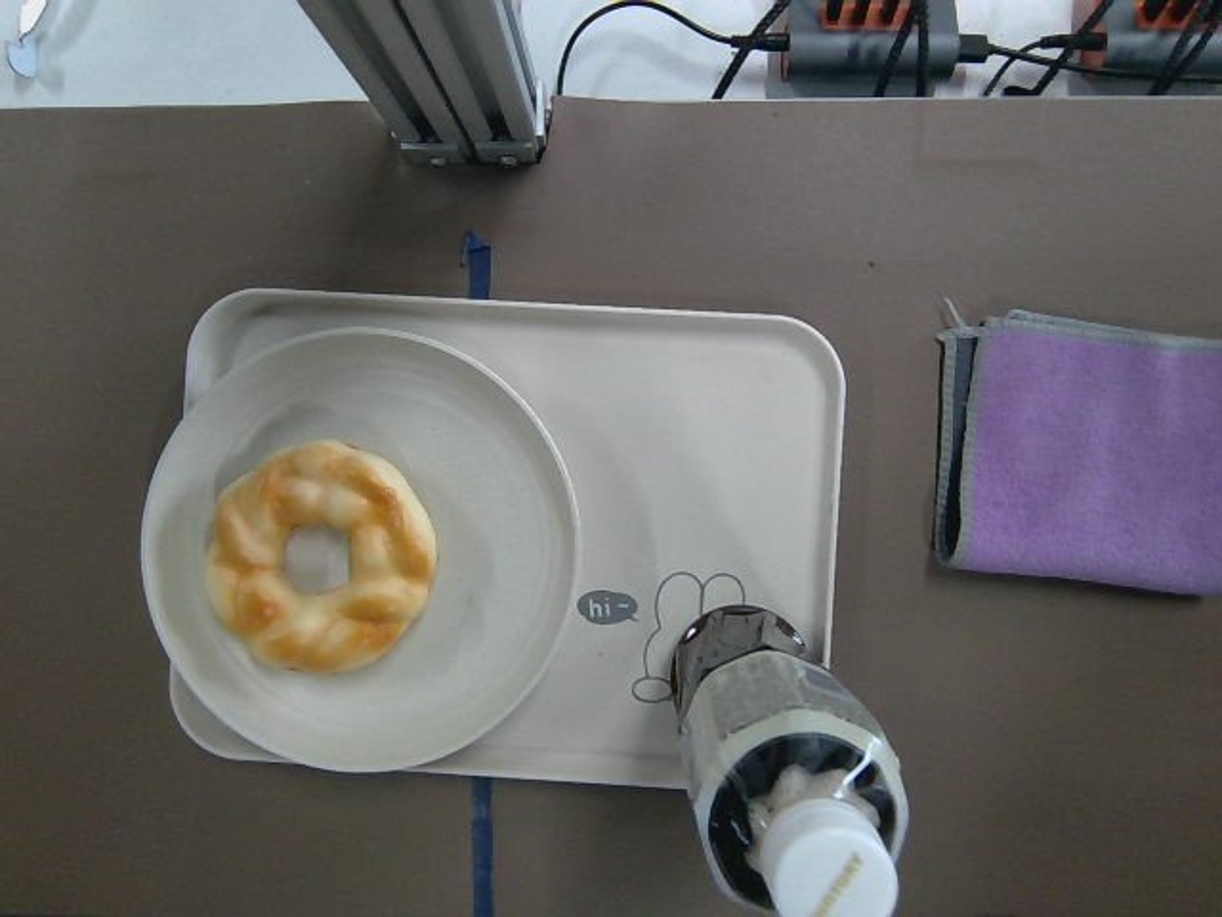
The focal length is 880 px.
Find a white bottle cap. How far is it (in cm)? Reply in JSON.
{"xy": [825, 860], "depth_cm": 21.5}
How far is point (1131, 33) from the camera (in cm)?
47.6
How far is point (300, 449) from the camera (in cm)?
39.4
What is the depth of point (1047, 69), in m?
0.491
